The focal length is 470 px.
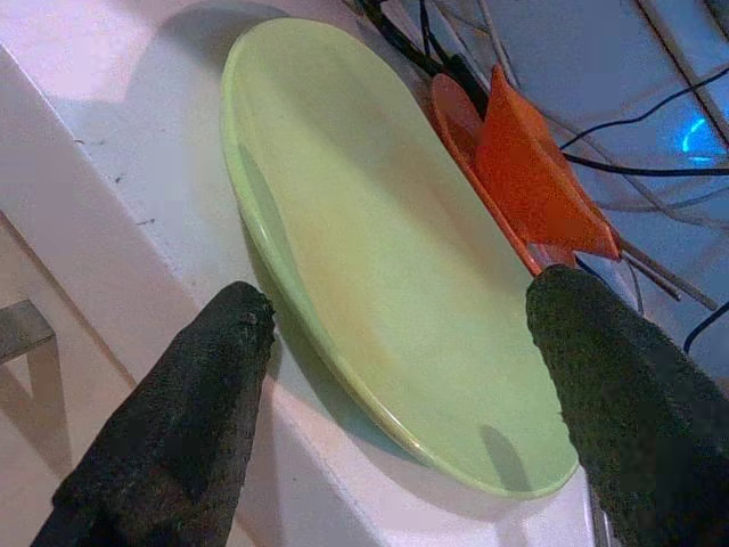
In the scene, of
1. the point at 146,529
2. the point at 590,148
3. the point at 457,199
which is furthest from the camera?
the point at 590,148

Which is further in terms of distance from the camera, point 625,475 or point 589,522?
point 589,522

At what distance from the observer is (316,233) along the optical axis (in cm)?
14.4

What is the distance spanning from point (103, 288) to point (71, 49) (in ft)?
0.209

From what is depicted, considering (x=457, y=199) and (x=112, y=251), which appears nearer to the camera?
(x=112, y=251)

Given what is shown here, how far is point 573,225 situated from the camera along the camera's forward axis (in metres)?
0.333

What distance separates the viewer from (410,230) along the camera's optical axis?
0.676 ft

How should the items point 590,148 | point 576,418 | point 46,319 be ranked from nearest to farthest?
point 576,418 < point 46,319 < point 590,148

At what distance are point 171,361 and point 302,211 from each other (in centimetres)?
8.0

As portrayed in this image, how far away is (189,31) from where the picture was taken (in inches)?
6.27

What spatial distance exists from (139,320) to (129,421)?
59 mm

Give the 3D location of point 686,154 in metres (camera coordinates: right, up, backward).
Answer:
(0.345, 0.136, -0.494)

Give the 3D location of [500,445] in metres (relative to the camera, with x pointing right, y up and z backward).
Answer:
(0.046, -0.058, -0.160)

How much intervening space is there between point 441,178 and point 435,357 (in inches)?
5.68

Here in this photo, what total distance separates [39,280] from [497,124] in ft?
0.974

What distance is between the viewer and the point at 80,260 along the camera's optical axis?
0.376 feet

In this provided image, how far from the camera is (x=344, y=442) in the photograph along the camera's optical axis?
0.114 metres

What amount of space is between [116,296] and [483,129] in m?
0.300

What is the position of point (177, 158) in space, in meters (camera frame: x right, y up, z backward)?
(-0.051, 0.032, -0.121)

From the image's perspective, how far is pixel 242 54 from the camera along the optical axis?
0.137 metres

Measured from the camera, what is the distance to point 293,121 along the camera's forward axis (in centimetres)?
16.8

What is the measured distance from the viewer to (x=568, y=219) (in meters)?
0.330
